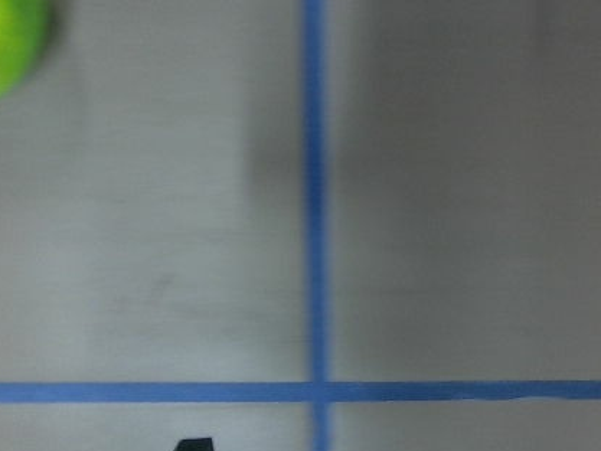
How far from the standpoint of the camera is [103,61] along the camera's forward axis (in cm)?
29.2

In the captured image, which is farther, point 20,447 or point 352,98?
point 20,447

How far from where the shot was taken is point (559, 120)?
0.30 metres

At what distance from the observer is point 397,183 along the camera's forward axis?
30.4cm

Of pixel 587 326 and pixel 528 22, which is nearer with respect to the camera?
pixel 528 22

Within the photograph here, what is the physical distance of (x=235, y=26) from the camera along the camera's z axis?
0.29m

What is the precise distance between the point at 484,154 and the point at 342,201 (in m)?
0.07

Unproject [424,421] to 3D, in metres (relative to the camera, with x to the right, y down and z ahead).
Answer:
(0.061, 0.097, 0.327)

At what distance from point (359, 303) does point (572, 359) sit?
11.1cm

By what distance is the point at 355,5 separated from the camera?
0.946 ft

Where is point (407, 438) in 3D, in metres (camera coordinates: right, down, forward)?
(0.053, 0.105, 0.329)

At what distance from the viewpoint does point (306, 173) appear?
11.88 inches

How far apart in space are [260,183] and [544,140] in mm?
132

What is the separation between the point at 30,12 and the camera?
0.27 metres

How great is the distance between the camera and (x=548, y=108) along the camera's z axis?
0.978 ft

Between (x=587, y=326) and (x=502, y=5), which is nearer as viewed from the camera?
(x=502, y=5)

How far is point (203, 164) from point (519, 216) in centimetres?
14.8

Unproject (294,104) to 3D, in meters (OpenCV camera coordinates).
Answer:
(-0.002, -0.054, 0.296)

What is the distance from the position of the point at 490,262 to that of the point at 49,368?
0.21m

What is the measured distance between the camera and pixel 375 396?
0.32 metres

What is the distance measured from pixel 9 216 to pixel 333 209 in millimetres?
141
